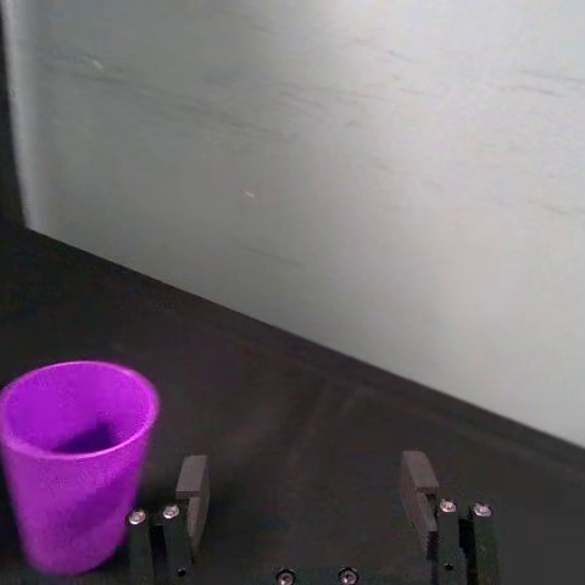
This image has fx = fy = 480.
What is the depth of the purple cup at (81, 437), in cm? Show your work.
True span ≈ 9.7 cm
Endpoints: (62, 363), (111, 555)
Span in pixels = √((111 - 62)² + (555 - 363)²) = 198 px
Depth = focal length · true span / span in pixels = 480 · 9.7 / 198 = 23.5 cm
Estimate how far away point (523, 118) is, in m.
0.579
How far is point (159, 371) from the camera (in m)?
0.377
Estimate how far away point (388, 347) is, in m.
0.749
